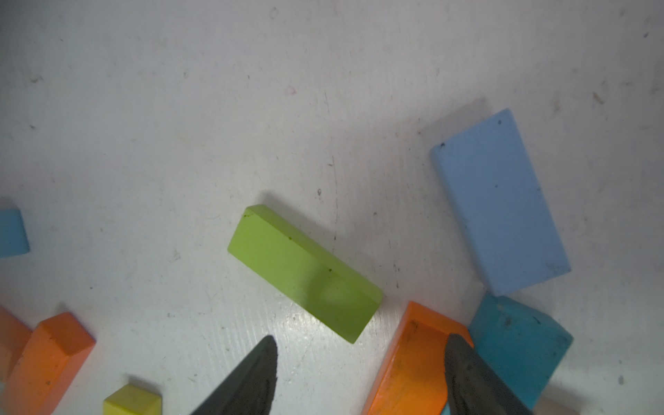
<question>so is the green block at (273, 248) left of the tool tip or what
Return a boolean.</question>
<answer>True</answer>
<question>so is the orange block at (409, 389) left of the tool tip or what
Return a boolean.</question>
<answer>False</answer>
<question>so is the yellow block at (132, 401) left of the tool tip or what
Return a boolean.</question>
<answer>True</answer>
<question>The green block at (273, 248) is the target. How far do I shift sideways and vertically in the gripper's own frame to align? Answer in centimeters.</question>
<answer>left 3.7 and up 2.6</answer>
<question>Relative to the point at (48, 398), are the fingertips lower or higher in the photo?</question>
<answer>Higher</answer>
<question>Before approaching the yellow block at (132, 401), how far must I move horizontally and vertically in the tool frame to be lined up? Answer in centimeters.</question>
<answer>left 13.5 and down 7.3</answer>
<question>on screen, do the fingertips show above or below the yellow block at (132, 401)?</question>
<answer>Above</answer>
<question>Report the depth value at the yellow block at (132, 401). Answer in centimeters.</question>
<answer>14.3</answer>
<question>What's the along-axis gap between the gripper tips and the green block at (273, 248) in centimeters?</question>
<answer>2.8</answer>
